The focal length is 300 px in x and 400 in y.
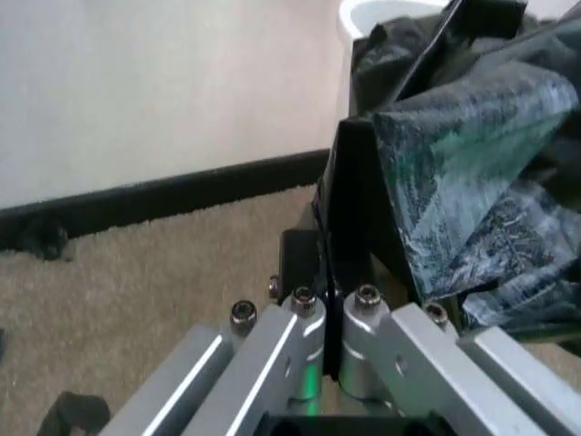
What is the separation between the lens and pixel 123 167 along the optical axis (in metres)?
0.399

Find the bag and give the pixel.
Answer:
(456,152)

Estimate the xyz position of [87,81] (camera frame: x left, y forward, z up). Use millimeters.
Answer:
(228, 332, 115)

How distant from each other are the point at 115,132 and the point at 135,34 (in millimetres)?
97

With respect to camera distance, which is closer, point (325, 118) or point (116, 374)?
point (116, 374)

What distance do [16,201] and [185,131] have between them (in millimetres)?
212

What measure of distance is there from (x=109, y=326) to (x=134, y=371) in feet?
0.188

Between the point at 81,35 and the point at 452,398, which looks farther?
the point at 81,35

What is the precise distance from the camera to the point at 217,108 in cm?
41.6

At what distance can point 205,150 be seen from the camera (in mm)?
442

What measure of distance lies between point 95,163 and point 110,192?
37 mm

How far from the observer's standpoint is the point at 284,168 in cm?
51.9

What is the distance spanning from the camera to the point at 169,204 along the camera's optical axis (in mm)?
451

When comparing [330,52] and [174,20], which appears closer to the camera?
[174,20]

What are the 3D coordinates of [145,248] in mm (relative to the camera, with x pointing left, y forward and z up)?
(206, 421, -32)

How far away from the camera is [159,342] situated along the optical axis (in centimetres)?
34.7

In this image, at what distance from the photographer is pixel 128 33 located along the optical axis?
327 mm

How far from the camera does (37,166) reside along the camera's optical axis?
1.153 feet
